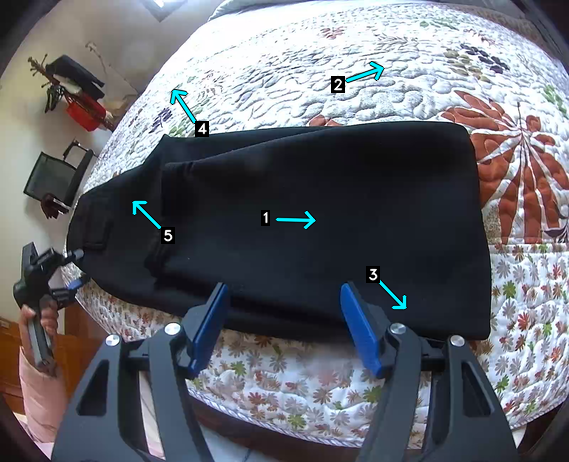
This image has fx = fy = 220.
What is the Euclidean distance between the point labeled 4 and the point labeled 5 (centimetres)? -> 37.6
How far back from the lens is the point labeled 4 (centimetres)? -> 41.7
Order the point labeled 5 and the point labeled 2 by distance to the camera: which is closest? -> point labeled 2
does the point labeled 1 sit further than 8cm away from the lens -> Yes.
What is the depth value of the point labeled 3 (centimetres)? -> 10.5
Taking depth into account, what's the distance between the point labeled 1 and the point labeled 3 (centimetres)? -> 7.9
